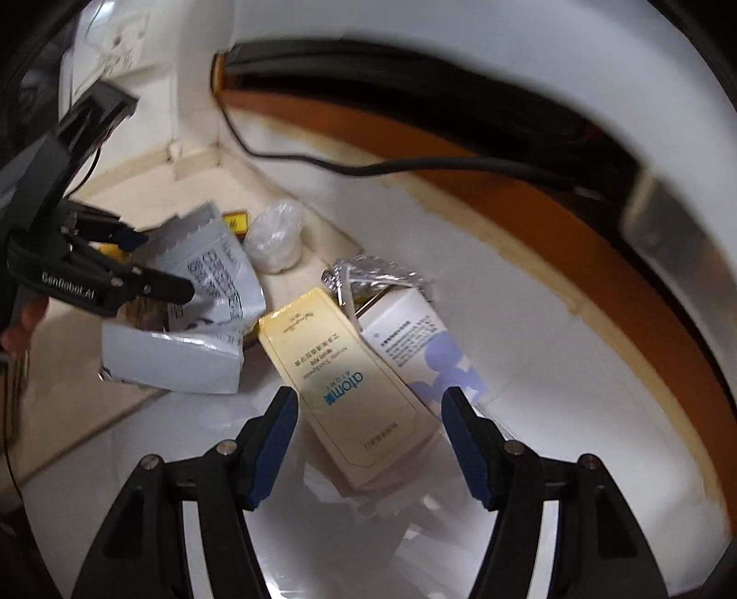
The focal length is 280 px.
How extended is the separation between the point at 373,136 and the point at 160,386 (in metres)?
0.199

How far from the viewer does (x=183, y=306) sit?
179 mm

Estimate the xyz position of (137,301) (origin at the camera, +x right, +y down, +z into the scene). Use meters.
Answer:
(-0.210, -0.013, 0.190)

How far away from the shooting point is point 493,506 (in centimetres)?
6.0

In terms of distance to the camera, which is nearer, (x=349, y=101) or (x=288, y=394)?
(x=288, y=394)

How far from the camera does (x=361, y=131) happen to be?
16.1 cm

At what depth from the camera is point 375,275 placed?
18.3cm

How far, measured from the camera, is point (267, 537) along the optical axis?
115mm

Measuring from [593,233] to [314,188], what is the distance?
0.729 feet

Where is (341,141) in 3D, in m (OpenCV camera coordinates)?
(-0.021, -0.128, 0.180)

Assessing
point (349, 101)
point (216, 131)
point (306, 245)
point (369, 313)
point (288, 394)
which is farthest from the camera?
point (216, 131)

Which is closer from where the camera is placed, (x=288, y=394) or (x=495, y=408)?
(x=288, y=394)

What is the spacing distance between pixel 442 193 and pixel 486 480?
143 mm

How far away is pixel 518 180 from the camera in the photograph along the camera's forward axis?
0.109 m

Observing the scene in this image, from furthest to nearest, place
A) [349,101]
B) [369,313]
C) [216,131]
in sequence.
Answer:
[216,131] > [349,101] > [369,313]

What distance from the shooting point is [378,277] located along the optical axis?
18.2 cm

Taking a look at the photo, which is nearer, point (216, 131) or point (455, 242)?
point (455, 242)

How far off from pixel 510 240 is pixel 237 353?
0.509 ft

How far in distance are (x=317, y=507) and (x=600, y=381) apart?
6.89 inches

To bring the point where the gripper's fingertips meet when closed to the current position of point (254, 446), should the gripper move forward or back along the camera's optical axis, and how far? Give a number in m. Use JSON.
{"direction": "back", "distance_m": 0.053}

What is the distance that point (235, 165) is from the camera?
1.158ft

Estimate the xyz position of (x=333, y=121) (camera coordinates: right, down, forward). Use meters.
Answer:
(-0.028, -0.146, 0.175)

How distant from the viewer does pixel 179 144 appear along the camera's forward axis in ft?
1.106

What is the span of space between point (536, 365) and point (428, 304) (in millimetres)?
79

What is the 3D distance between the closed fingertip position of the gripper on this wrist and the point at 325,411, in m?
0.027

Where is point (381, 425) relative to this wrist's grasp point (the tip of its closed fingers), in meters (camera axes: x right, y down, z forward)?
(0.004, 0.015, -0.004)

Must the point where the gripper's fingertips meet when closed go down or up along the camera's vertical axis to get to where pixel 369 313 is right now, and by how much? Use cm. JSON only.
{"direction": "up", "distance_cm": 3.8}
